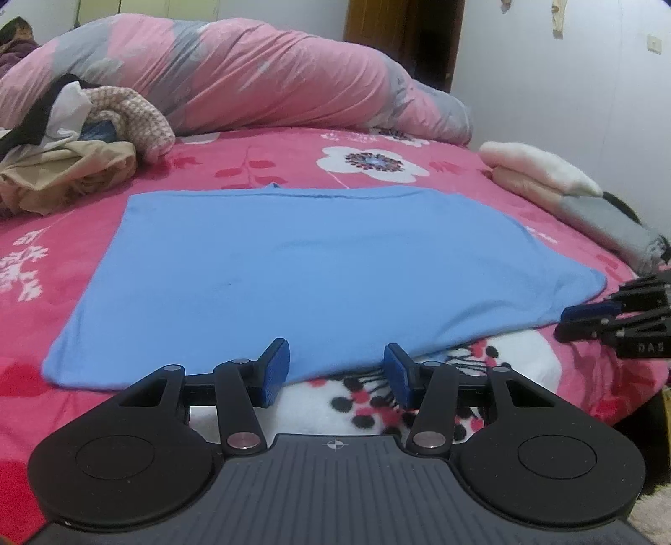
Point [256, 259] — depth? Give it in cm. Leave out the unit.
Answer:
24
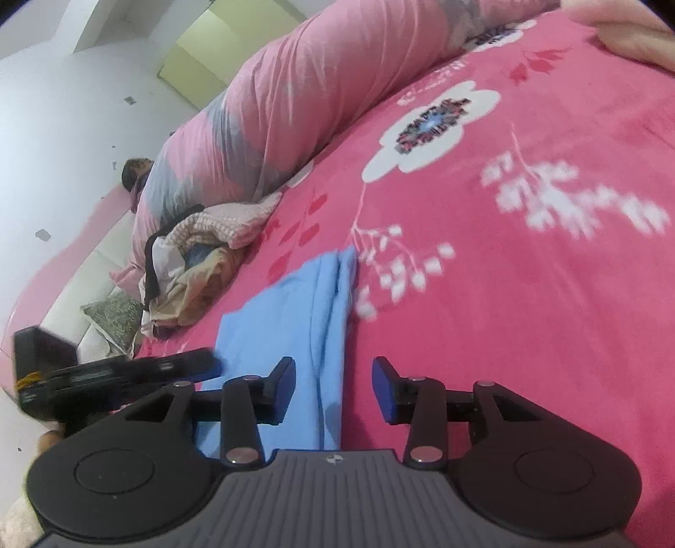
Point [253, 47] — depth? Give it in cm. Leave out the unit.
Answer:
164
